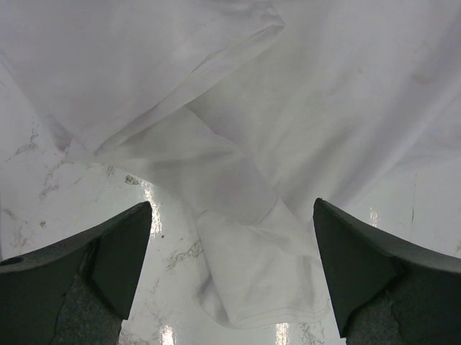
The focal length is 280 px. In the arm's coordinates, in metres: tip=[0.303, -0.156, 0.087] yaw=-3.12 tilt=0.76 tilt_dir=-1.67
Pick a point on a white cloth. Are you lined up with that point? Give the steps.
White cloth: pixel (336, 107)
Spot straight below the gripper: (221, 185)
Offset right in the picture ≈ 0.092 m
Offset up in the picture ≈ 0.061 m
Picture right, in the arm's axes = (cos(yaw), sin(yaw)) = (cos(-3.12), sin(-3.12)) = (-1.000, -0.022)
Picture up, in the arm's axes = (-sin(yaw), cos(yaw)) = (0.022, -1.000)
Move = offset right × picture right + offset up × picture up = 0.092 × (-1.000, -0.022) + 0.061 × (0.022, -1.000) = (-0.091, -0.063) m
Goal = tip + move = (0.303, -0.156) + (-0.091, -0.063) = (0.212, -0.219) m
Length of the move = √((-0.091)² + (-0.063)²) = 0.111 m
Lined up (within 0.02 m)? 0.111 ≥ 0.02, so no
